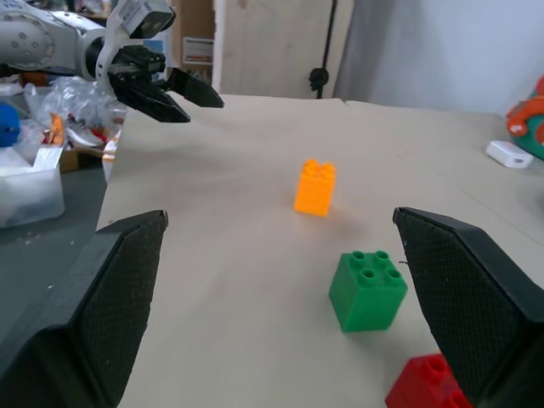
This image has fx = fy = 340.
farther target (the point at (x=152, y=288), the point at (x=494, y=321)) = the point at (x=152, y=288)
viewer distance to the point at (x=521, y=134) = 21.9 inches
depth reading for the point at (x=248, y=18) = 42.7 inches
range to the point at (x=120, y=244) = 2.8 inches
the point at (x=520, y=121) z distance from camera = 22.1 inches
